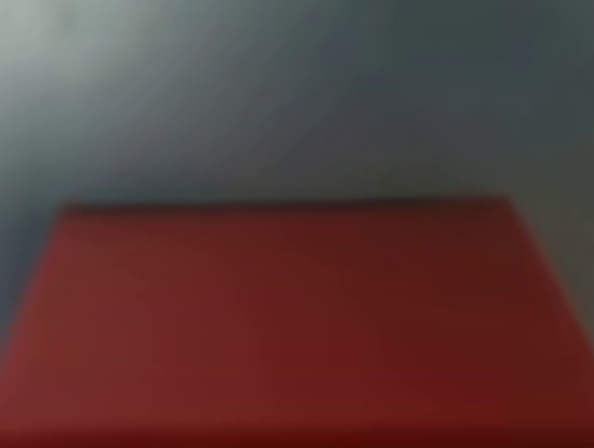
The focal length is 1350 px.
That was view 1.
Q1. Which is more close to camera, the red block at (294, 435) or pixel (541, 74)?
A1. red block at (294, 435)

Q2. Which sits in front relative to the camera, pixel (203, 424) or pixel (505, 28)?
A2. pixel (203, 424)

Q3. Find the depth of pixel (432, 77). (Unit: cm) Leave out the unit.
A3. 12.3

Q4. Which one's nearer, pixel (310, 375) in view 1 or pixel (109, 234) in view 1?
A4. pixel (310, 375) in view 1

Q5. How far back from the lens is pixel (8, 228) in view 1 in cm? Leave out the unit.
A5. 12.8

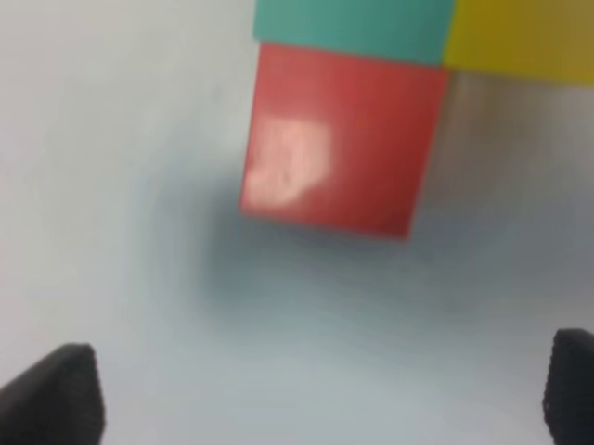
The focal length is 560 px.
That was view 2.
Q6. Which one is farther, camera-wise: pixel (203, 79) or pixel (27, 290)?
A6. pixel (27, 290)

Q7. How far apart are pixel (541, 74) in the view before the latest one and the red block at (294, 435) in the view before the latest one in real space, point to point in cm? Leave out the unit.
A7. 4.5

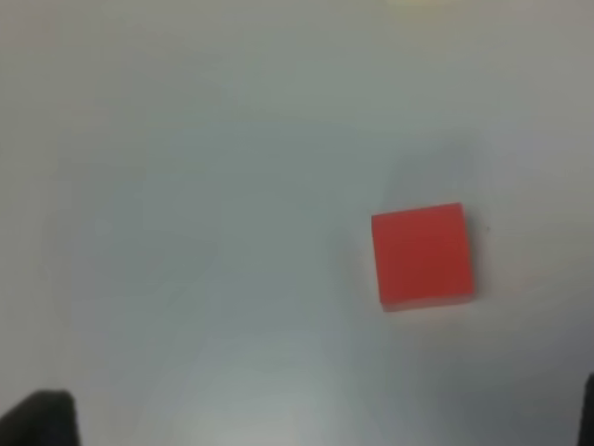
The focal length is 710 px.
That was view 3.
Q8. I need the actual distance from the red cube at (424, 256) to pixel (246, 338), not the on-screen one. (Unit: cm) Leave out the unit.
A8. 9.7

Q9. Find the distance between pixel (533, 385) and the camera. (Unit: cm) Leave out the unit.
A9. 32.2

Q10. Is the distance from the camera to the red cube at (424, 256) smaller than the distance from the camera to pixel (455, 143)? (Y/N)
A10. Y

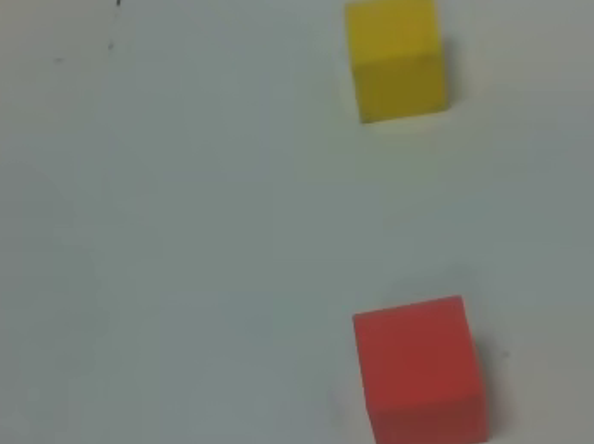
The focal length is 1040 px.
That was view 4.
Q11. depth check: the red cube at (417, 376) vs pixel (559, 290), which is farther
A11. pixel (559, 290)

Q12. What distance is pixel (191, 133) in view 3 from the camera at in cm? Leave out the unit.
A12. 37.7

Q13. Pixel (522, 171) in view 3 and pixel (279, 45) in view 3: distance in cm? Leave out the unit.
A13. 14.2

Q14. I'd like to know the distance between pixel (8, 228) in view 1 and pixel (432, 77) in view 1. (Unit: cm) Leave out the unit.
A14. 4.2

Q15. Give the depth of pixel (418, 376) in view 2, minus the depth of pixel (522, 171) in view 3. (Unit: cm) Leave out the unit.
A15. -17.3

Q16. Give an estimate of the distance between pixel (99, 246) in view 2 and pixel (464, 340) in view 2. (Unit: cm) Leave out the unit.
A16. 11.6

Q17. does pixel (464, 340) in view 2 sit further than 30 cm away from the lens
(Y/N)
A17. N

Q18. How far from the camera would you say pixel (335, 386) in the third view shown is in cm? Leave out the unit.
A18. 33.3

